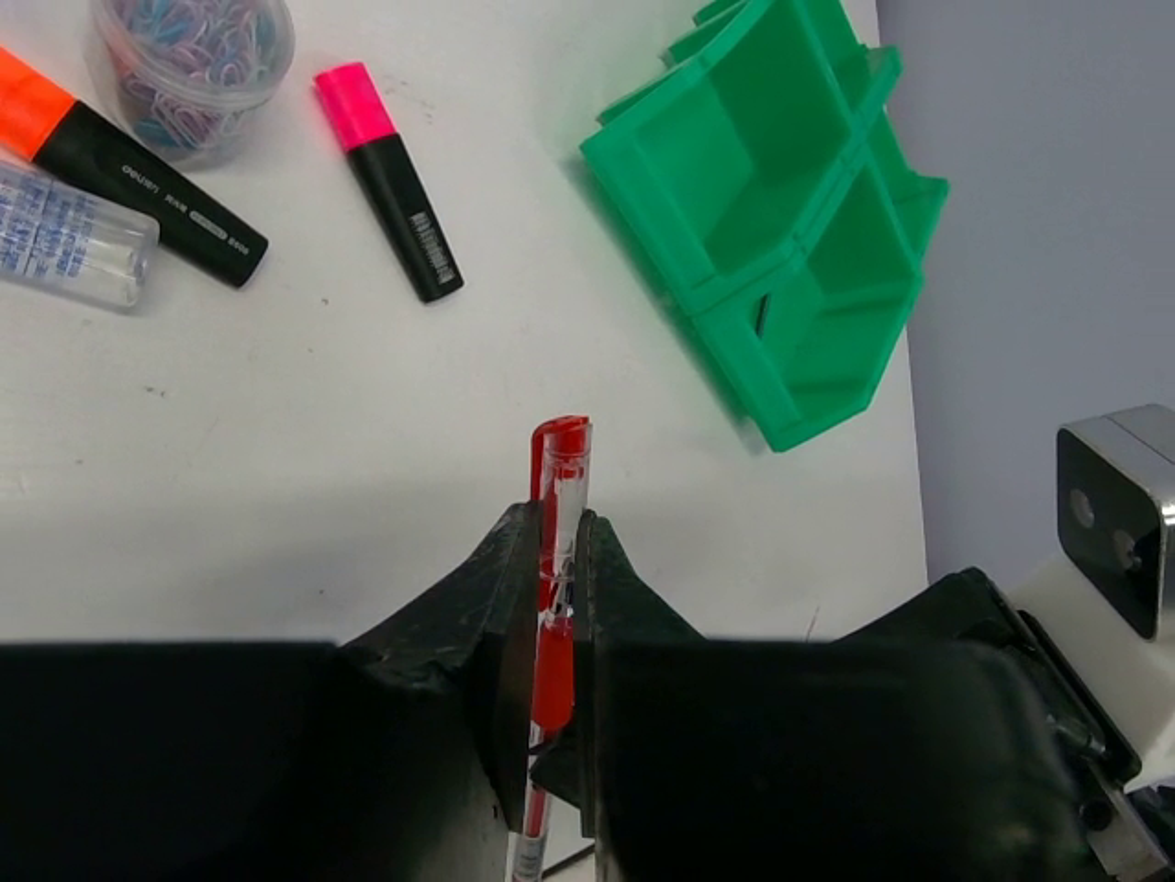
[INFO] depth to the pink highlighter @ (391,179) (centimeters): 31
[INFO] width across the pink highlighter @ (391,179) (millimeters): 24
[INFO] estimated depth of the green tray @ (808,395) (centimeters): 50
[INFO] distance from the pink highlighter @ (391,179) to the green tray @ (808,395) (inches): 12
